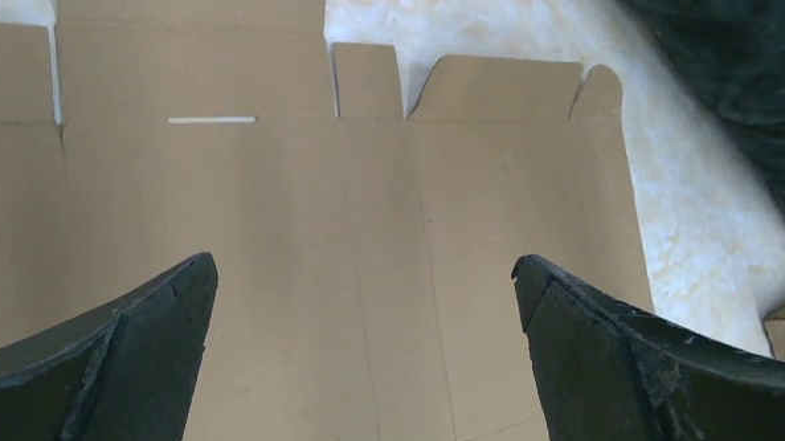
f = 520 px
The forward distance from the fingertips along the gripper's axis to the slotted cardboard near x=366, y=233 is 14.7 centimeters.
